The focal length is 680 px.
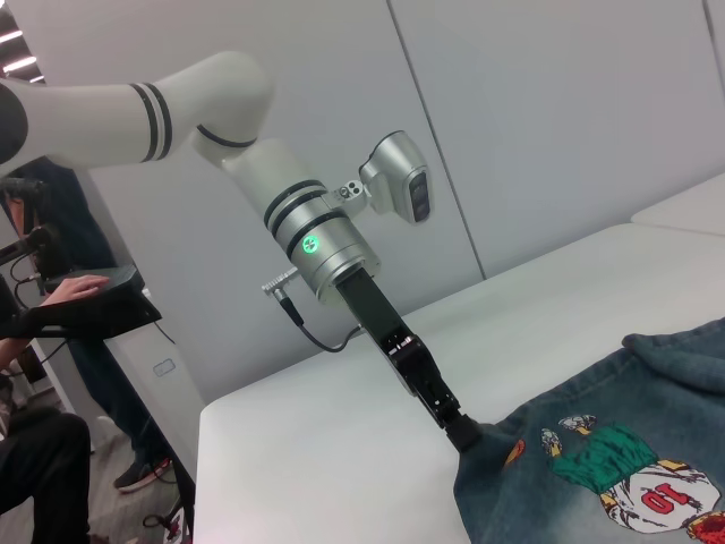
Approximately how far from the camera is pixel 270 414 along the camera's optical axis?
747 millimetres

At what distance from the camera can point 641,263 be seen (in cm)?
74.9

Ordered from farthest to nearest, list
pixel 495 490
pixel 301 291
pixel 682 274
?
pixel 301 291, pixel 682 274, pixel 495 490

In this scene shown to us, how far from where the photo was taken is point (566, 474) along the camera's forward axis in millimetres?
448

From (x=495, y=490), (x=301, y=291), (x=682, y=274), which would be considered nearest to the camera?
(x=495, y=490)

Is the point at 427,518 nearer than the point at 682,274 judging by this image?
Yes

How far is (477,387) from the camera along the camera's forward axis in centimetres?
61.6

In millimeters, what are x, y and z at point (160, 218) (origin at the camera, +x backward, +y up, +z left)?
(-813, 65, 247)

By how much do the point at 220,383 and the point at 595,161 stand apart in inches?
22.14

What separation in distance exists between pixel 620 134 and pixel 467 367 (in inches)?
16.83

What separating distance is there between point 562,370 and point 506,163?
368 mm

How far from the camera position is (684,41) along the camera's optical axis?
886 millimetres

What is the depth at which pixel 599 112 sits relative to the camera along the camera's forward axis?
0.886 metres

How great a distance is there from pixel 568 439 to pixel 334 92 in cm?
50.5

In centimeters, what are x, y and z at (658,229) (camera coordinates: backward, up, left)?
(-83.6, 5.3, -34.9)

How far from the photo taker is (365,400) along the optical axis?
68.2 centimetres

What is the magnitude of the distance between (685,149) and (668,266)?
283 millimetres

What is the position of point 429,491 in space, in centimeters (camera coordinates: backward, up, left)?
(-48.9, -15.5, -4.3)

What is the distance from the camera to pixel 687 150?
920 mm

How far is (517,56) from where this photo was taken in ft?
2.790

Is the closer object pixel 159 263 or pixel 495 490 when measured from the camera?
pixel 495 490

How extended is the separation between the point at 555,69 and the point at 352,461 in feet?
1.841

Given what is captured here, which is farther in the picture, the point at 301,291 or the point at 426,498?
the point at 301,291
